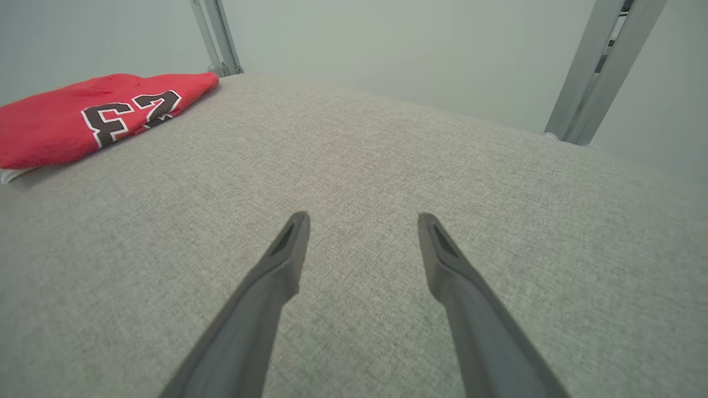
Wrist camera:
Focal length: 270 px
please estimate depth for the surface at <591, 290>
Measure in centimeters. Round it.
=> 12 cm
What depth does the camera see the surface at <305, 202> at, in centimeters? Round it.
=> 18 cm
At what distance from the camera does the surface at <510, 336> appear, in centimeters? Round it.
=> 6 cm
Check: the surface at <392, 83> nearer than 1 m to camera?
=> yes
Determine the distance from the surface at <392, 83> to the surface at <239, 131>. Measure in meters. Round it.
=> 0.46 m
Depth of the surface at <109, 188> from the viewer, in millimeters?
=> 213 mm
